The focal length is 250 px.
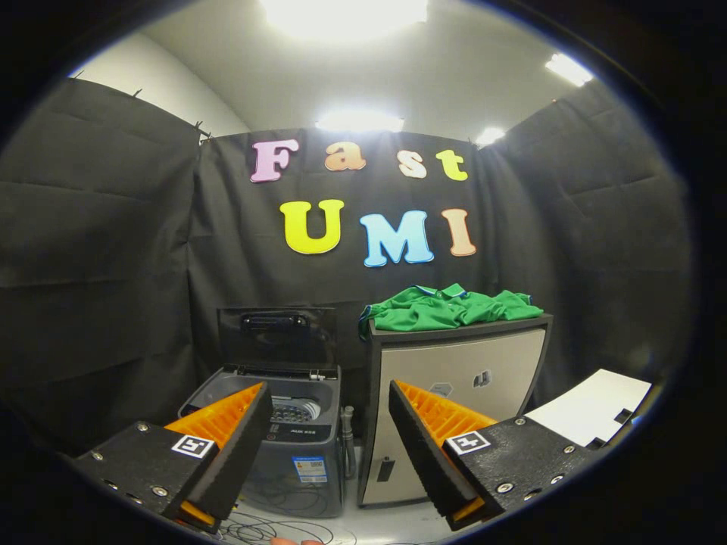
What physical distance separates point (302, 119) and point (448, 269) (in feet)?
7.953

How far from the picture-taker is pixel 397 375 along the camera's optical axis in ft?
1.280

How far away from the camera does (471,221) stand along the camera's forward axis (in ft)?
4.304

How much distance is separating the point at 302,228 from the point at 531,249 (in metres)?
1.219

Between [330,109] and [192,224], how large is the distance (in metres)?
2.137

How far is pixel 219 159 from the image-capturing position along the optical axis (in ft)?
3.409

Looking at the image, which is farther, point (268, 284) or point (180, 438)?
point (268, 284)

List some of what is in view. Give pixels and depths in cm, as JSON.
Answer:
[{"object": "cabinet", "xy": [460, 378], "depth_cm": 39.5}, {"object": "washing machine", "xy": [289, 432], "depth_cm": 37.6}]

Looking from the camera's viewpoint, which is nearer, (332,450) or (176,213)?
(332,450)

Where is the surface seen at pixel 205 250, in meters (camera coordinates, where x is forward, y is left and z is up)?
(0.960, 0.710, 0.122)

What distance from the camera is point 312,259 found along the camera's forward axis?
119.1 centimetres

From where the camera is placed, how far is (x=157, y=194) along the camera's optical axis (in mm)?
724

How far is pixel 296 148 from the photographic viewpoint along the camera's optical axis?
1214 millimetres

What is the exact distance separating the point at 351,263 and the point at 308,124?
227.7cm

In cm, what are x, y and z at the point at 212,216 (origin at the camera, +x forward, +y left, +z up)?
(97.7, 69.4, 31.5)

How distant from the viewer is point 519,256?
3.812 ft

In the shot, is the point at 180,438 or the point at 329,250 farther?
the point at 329,250

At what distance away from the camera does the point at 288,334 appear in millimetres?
637
